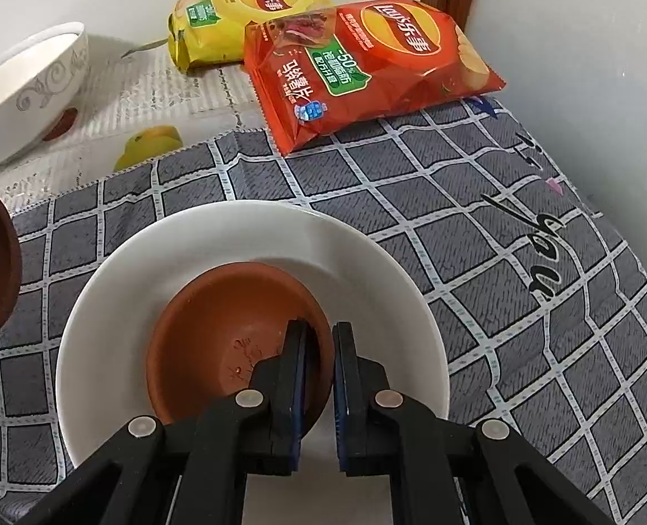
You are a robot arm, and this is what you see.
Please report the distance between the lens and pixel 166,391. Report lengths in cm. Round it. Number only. 10
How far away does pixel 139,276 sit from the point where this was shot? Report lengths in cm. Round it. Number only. 11
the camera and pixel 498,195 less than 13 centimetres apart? No.
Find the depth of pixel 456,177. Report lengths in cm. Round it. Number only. 21
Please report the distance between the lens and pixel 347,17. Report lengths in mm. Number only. 202
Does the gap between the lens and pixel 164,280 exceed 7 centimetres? Yes.
